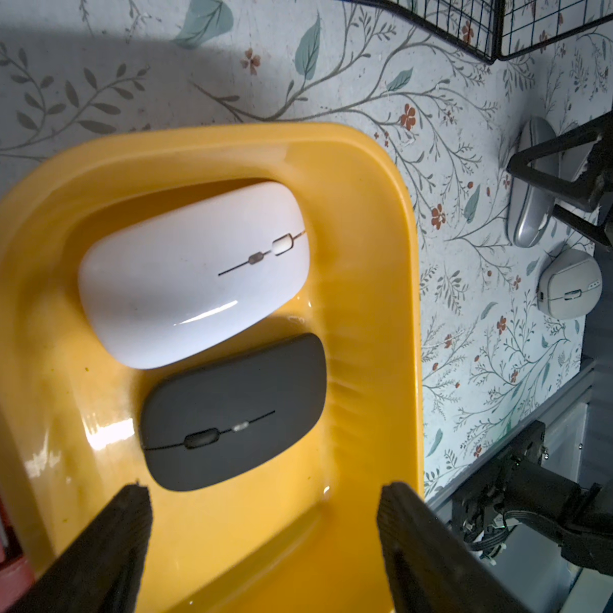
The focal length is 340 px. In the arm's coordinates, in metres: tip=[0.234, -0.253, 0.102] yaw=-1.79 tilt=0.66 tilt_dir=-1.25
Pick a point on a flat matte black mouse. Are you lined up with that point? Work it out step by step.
Flat matte black mouse: at (232, 410)
Going straight down, the gripper lands at: (177, 412)
Error right in the picture ≈ 0.023 m
Error up in the picture ≈ -0.003 m
Picture right, in the arm's axes = (cos(yaw), sin(yaw)) = (cos(-1.79), sin(-1.79)) = (-0.217, -0.976)
Picture up, in the arm's axes = (-sin(yaw), cos(yaw)) = (0.976, -0.217)
Move = error right · picture right + error up · picture up = 0.023 · (-0.217, -0.976) + (-0.003) · (0.976, -0.217) = (-0.008, -0.022) m
New position = tip + move = (0.234, -0.253) + (-0.008, -0.022) = (0.226, -0.275) m
Distance to move = √((-0.008)² + (-0.022)²) = 0.023 m
Lined up (within 0.02 m)? 0.023 ≥ 0.02, so no
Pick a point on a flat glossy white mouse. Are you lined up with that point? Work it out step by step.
Flat glossy white mouse: at (189, 276)
Going straight down, the gripper lands at: (177, 412)
Error right in the picture ≈ 0.004 m
Error up in the picture ≈ 0.055 m
Picture right, in the arm's axes = (cos(yaw), sin(yaw)) = (cos(-1.79), sin(-1.79)) = (-0.217, -0.976)
Picture up, in the arm's axes = (-sin(yaw), cos(yaw)) = (0.976, -0.217)
Move = error right · picture right + error up · picture up = 0.004 · (-0.217, -0.976) + 0.055 · (0.976, -0.217) = (0.053, -0.016) m
New position = tip + move = (0.234, -0.253) + (0.053, -0.016) = (0.287, -0.269) m
Distance to move = √(0.053² + (-0.016)²) = 0.055 m
Lined up (within 0.02 m)? 0.055 ≥ 0.02, so no
